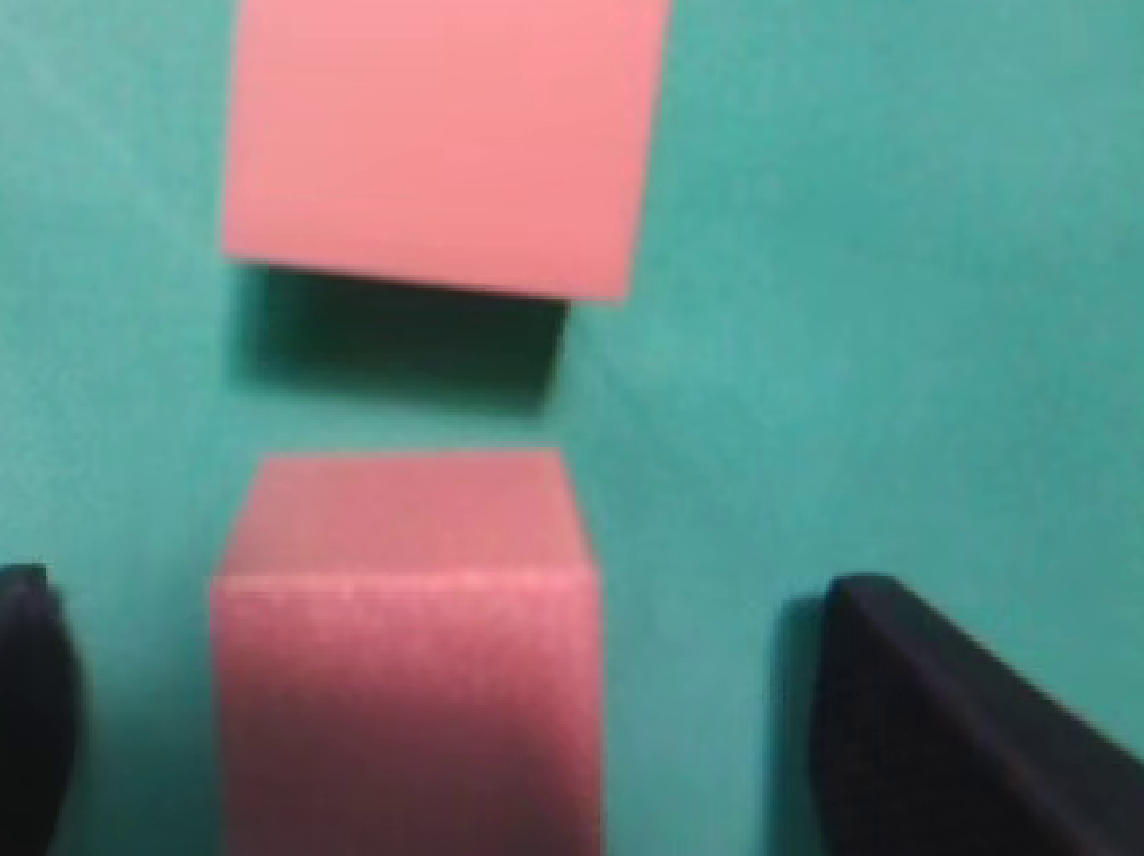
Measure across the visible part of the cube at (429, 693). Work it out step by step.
Actual size ~ 2.9 cm
Edges: (218, 699), (597, 690)
Apparent size = sqrt((597 - 218)**2 + (699 - 690)**2) = 379 px
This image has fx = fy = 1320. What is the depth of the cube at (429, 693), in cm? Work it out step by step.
Depth = focal length * actual size / apparent size = 1320 * 2.9 / 379 = 10.1 cm
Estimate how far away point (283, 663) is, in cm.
10.1
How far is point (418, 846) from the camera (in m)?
0.10
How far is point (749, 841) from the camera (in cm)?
13.5
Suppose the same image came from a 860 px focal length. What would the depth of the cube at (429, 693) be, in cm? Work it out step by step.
Depth = focal length * actual size / apparent size = 860 * 2.9 / 379 = 6.6 cm
